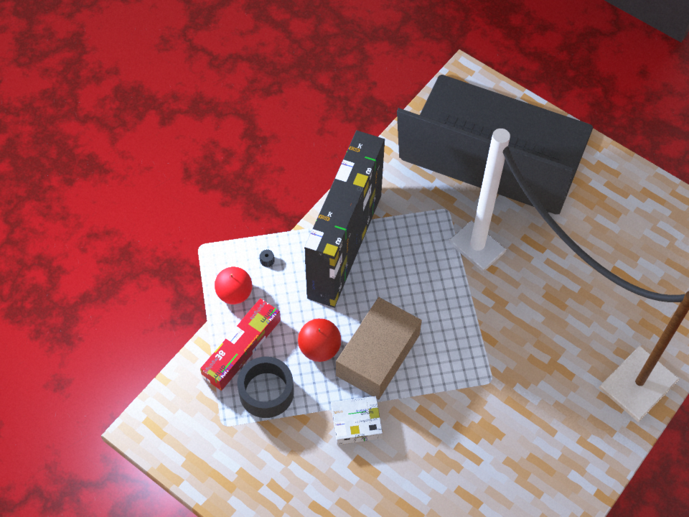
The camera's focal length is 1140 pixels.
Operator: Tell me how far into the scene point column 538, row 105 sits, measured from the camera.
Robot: Its depth is about 2.4 meters.
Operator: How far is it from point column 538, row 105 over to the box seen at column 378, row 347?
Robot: That's roughly 0.7 meters.
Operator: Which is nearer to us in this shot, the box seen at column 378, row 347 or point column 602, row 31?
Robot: The box seen at column 378, row 347 is closer.
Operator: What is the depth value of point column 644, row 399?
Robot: Somewhere near 2.1 meters.
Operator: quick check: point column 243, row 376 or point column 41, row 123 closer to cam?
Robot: Point column 243, row 376.
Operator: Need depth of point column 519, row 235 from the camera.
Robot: It's about 2.3 meters away.
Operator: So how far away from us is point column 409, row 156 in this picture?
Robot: It's about 2.3 meters away.
